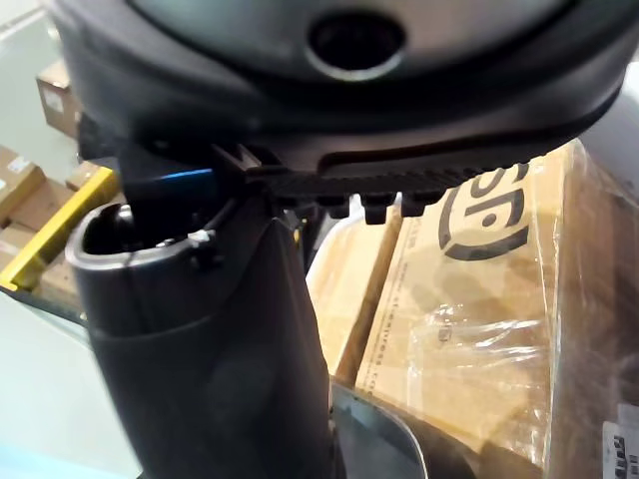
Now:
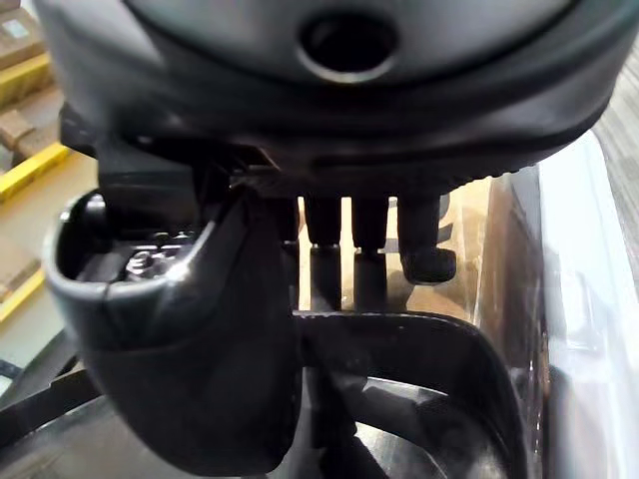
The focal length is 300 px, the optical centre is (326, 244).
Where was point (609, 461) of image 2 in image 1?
out of view
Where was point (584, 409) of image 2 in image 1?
out of view
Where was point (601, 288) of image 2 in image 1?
out of view
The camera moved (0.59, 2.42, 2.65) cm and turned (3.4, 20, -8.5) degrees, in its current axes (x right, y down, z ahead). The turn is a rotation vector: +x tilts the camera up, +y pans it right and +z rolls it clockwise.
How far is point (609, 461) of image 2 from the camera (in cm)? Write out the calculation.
In image 1: out of view, so can't triangulate
Depth by eye ≈ 8.9 cm
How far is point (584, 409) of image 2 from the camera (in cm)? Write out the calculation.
In image 1: out of view, so can't triangulate
Depth by eye ≈ 9.5 cm
